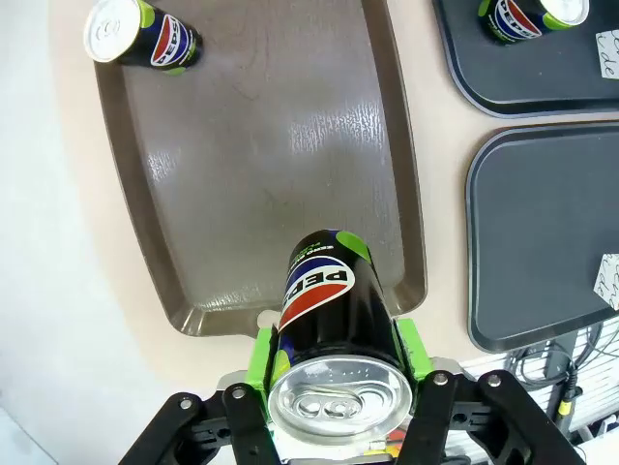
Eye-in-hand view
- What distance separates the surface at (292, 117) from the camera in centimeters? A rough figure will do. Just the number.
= 31
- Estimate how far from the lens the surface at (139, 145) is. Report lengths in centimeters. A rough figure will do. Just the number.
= 32
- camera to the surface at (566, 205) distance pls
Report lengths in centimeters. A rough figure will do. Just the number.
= 33
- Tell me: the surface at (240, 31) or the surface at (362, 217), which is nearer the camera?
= surface at (240, 31)
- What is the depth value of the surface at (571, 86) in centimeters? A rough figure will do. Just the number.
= 28
